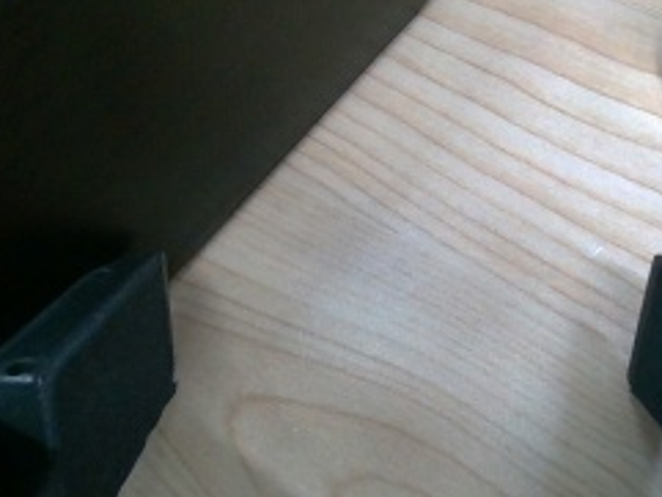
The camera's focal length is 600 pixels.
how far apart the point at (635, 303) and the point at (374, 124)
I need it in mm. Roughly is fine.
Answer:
Around 62 millimetres.
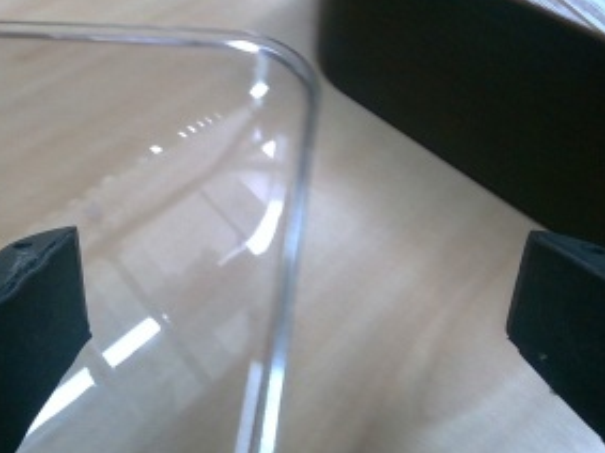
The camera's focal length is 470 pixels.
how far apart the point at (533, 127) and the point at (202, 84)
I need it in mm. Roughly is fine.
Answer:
Around 128 millimetres.
